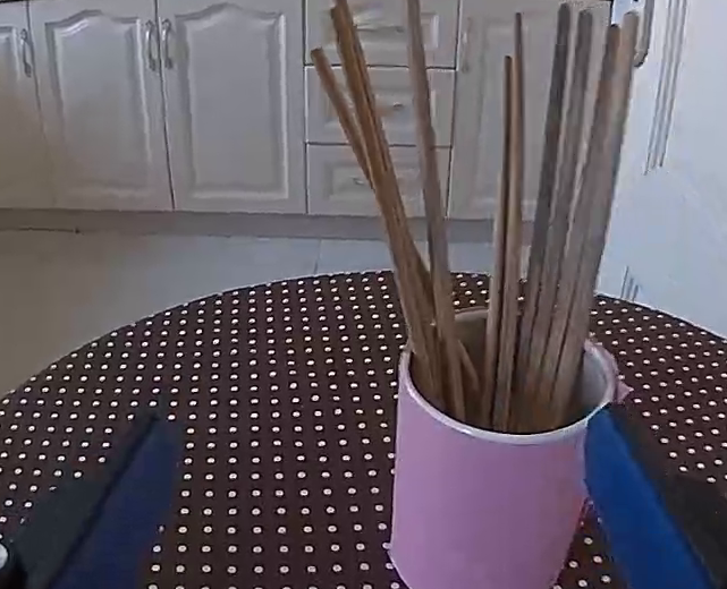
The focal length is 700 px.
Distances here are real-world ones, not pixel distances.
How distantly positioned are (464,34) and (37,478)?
5.313ft

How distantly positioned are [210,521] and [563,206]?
0.698ft

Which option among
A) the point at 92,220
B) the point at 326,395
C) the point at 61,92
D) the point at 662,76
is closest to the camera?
the point at 326,395

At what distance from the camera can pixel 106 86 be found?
179.5 centimetres

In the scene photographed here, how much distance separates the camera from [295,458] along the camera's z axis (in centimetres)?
35.5

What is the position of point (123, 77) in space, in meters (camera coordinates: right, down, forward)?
(-0.663, -0.585, 1.781)

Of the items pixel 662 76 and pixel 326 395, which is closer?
pixel 326 395

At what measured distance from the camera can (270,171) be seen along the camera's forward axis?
1928mm

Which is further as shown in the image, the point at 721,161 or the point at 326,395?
the point at 721,161

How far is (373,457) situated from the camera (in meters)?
0.356

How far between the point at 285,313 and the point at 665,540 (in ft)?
1.295

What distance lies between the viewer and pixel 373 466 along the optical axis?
351 mm

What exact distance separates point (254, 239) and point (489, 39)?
868mm

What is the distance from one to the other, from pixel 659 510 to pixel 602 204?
0.198 m

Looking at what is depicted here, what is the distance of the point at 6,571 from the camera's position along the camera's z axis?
0.072 m

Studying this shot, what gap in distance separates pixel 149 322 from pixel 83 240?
1.685 meters

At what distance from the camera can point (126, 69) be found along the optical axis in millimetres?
1768

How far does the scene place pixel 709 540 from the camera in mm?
80

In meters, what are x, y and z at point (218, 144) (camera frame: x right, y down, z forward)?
(-0.404, -0.413, 1.888)

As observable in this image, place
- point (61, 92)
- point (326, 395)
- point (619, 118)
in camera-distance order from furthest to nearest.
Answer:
point (61, 92), point (326, 395), point (619, 118)

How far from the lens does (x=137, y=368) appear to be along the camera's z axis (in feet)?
1.352

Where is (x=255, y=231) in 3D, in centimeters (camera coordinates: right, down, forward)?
(-31.4, -18.2, 203.0)

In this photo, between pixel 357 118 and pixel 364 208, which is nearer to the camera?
pixel 357 118
